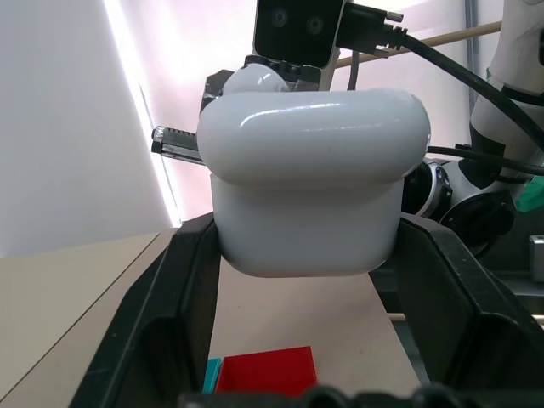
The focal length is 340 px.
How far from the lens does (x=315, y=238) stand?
0.087 metres

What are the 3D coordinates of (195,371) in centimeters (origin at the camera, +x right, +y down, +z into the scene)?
(-1.5, 3.3, 6.7)

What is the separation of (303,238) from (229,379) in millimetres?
218

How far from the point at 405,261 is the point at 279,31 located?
0.401ft

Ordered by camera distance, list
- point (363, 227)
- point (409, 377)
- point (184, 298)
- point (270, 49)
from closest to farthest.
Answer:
point (184, 298)
point (363, 227)
point (270, 49)
point (409, 377)

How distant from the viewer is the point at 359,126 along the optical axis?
67 millimetres

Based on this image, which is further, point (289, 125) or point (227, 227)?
point (227, 227)

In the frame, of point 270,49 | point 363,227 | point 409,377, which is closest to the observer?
point 363,227

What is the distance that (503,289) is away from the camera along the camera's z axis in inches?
2.48

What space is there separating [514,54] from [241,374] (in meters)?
0.306

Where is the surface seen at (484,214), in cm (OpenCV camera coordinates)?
(18.5, 0.7, 28.7)

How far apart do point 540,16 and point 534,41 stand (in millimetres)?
14

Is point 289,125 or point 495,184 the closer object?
point 289,125

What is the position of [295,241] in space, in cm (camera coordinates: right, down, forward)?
(0.6, 0.9, 8.7)

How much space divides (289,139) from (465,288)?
1.73 inches

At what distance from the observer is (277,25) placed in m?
0.154

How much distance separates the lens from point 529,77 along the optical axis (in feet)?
0.731

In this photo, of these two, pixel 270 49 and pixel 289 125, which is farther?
pixel 270 49

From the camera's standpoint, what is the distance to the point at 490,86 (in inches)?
6.55

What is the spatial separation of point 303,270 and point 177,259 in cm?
3.5

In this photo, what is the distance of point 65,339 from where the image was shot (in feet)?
1.307

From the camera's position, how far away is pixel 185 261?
0.071 m

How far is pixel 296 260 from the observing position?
89 millimetres
